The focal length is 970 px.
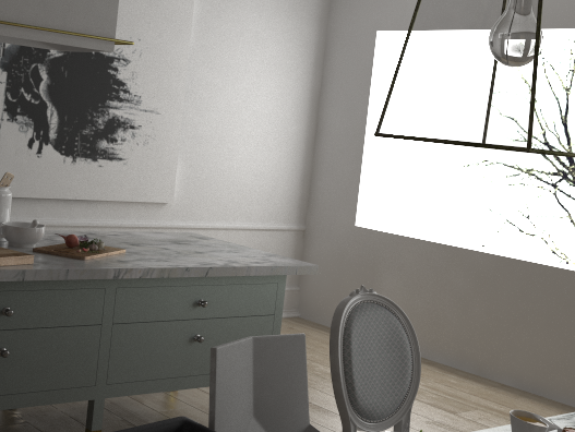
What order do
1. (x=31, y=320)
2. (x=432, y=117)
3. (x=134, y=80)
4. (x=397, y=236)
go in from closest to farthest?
(x=432, y=117) < (x=31, y=320) < (x=134, y=80) < (x=397, y=236)

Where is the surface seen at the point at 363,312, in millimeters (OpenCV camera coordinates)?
(216, 275, 2812)

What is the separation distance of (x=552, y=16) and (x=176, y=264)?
2.80 meters

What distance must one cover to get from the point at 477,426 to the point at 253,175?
2.35m

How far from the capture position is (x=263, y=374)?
245cm

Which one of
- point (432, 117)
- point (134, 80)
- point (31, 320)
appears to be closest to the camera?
point (432, 117)

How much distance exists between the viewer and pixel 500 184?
19.7 feet

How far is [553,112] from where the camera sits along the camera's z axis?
18.8 ft

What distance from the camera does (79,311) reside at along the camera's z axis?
11.0 ft

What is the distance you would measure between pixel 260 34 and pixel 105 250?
2877 mm

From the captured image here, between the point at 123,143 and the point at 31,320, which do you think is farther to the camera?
the point at 123,143

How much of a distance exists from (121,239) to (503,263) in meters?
2.37

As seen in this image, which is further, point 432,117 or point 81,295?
point 81,295

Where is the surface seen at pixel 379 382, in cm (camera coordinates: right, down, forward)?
(26, 47, 281)

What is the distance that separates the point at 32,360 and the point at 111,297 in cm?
36

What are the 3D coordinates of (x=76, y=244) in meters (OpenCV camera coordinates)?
(-0.79, 0.11, 3.58)

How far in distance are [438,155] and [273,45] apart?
1283mm

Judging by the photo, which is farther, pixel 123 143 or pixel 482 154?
pixel 482 154

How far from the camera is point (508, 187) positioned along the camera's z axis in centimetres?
595

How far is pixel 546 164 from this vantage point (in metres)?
5.76

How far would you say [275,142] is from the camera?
6352 mm

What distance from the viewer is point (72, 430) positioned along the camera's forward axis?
379cm

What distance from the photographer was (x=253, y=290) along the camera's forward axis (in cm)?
389
